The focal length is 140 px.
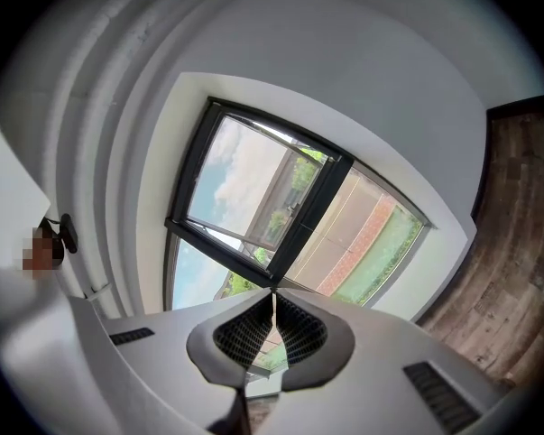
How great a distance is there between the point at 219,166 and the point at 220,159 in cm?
4.6

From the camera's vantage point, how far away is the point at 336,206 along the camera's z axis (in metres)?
0.760

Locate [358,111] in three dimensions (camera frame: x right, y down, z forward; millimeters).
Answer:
(267, -331, 319)

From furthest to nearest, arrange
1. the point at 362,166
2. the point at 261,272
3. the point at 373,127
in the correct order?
the point at 261,272 → the point at 362,166 → the point at 373,127

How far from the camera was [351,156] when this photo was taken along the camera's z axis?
1.898ft

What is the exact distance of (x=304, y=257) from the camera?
2.818ft

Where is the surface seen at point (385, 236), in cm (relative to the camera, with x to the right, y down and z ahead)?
(77.8, 12.3, 77.0)

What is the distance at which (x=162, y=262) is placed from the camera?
971mm

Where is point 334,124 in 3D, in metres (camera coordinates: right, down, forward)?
(0.220, -0.333, 0.407)

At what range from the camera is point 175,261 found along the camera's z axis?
3.367ft

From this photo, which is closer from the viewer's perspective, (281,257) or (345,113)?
(345,113)

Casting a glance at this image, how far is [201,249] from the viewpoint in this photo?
0.828m

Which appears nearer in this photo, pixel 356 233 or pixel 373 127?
pixel 373 127

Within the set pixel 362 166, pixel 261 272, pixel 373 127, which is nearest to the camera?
pixel 373 127

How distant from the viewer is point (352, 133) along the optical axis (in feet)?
1.298

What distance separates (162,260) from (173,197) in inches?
23.33

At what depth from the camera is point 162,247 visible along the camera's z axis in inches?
35.70

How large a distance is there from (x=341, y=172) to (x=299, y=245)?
440mm

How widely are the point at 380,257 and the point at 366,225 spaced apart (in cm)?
30.0

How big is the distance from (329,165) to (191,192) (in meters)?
0.836

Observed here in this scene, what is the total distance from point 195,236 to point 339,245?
37.25 inches

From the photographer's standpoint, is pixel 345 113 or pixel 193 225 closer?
pixel 345 113

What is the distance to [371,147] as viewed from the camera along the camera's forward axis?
40.3 cm
